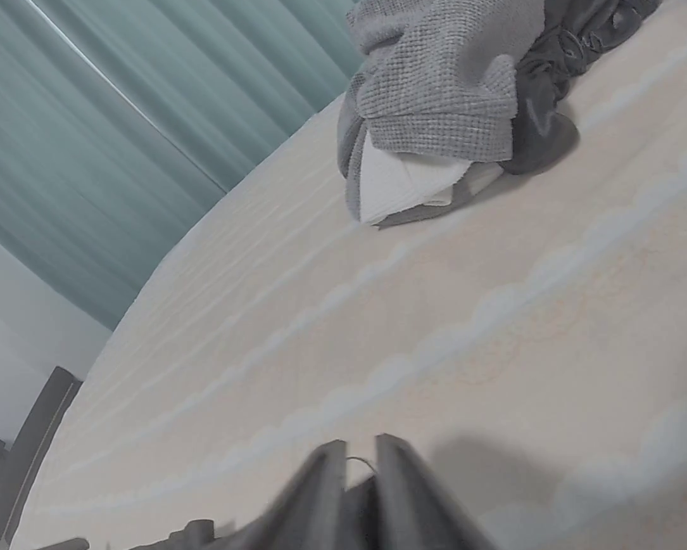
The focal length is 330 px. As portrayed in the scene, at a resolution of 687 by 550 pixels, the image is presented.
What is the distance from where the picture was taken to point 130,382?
1.500ft

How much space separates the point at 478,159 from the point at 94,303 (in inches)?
105.82

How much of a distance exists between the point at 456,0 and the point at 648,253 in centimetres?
15.5

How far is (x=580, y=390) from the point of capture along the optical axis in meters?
0.086

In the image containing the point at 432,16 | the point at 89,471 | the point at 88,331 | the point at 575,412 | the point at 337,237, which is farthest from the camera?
the point at 88,331

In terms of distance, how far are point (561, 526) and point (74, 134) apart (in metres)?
2.077

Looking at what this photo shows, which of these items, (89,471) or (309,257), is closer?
(309,257)

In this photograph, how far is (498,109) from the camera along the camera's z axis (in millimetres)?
136

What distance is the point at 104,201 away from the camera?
1573 millimetres

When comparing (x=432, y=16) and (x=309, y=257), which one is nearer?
(x=432, y=16)

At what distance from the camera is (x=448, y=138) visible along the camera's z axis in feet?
0.476

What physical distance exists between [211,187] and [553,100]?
1630 millimetres

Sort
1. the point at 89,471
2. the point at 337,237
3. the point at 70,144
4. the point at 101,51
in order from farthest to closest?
the point at 70,144
the point at 101,51
the point at 89,471
the point at 337,237

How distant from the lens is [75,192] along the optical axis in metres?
1.527

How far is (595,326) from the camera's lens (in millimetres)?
94

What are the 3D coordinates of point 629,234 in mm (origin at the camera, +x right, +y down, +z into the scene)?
(111, -16, 101)

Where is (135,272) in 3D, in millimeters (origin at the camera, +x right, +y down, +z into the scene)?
(-1312, -10, 1881)

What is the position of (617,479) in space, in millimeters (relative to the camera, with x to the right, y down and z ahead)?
(73, 56, 63)

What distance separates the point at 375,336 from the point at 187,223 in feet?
5.767

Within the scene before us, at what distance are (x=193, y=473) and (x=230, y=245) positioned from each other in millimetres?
405

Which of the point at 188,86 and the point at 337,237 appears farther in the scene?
the point at 188,86

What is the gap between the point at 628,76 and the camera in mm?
147

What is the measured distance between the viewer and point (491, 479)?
88mm
